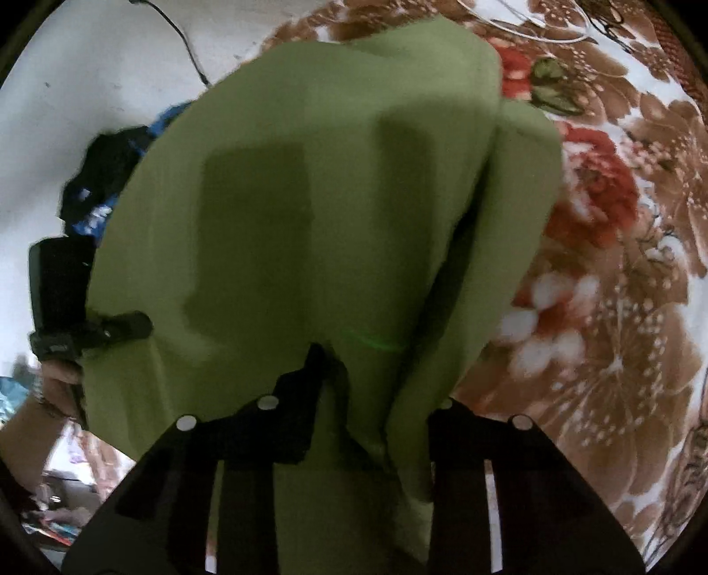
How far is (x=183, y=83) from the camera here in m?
0.515

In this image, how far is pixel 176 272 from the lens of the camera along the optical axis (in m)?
0.132

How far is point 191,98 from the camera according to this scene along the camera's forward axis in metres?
0.580

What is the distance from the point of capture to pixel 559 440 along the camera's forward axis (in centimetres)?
12.0
